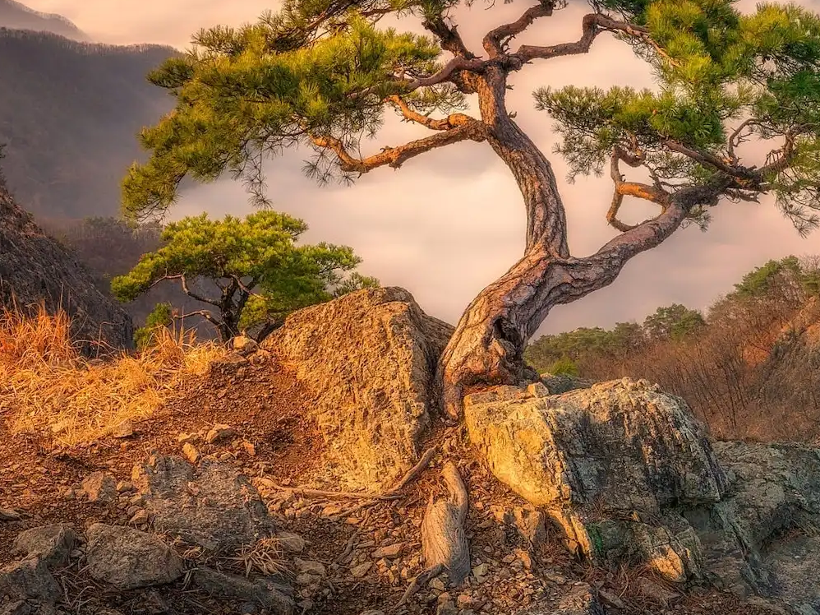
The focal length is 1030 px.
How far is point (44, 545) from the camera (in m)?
4.504
